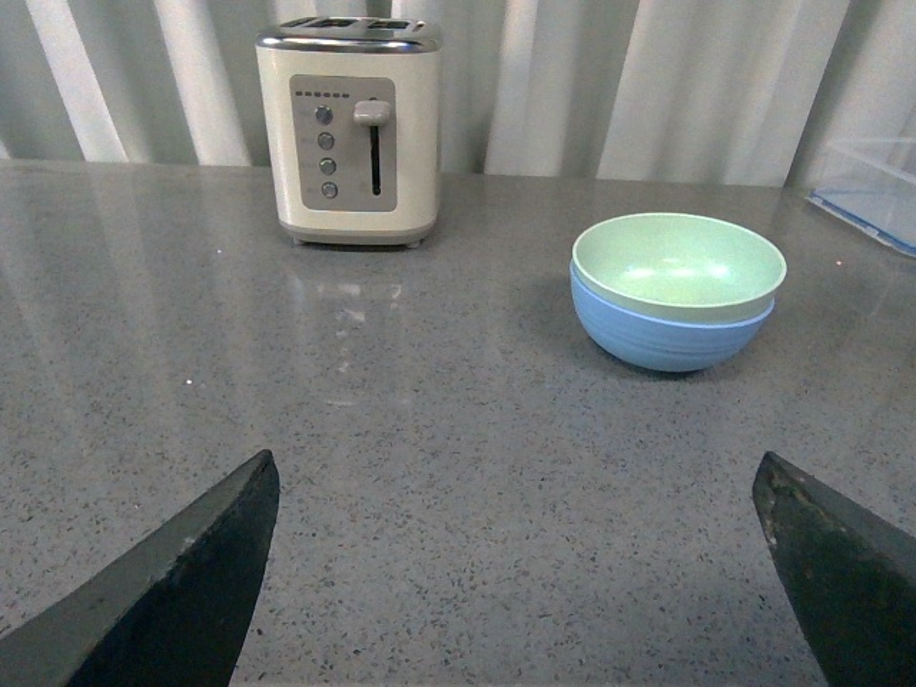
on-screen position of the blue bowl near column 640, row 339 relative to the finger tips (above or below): above
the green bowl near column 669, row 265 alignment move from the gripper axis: right 15.7 cm and down 9.4 cm
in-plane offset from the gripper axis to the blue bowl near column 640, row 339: right 10.5 cm and down 10.2 cm
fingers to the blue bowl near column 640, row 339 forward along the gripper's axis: 23.4 cm
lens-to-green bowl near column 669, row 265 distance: 44.4 cm
